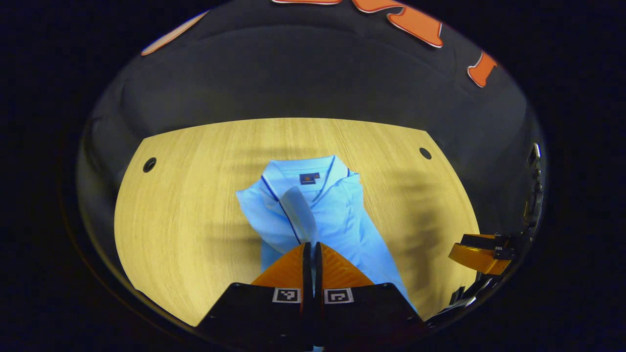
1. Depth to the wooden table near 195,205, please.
Approx. 9.7 in.
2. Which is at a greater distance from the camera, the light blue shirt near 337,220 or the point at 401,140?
The point at 401,140.
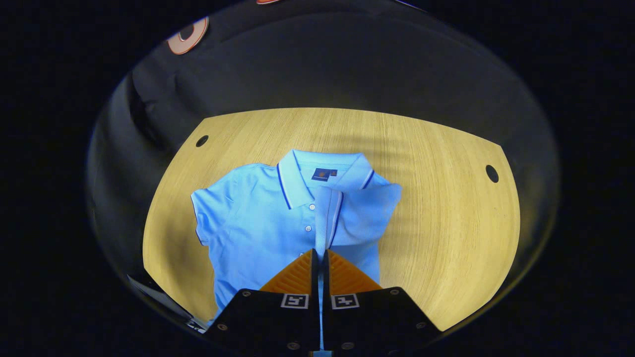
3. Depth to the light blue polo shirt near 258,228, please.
Approx. 9.3 in.
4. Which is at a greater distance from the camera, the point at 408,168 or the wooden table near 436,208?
The point at 408,168.
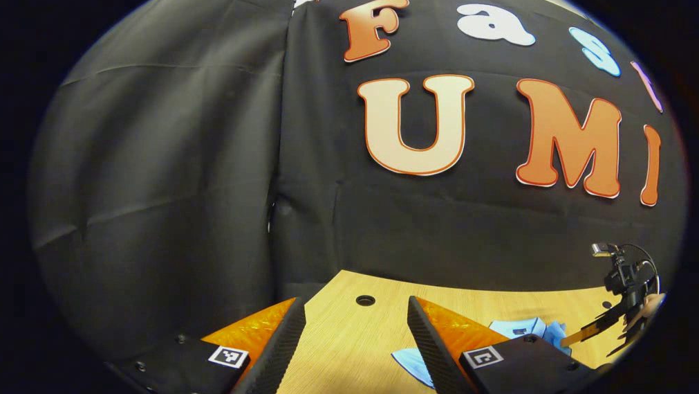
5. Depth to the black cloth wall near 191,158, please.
Approx. 17.1 in.
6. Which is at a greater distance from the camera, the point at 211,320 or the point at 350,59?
The point at 350,59.
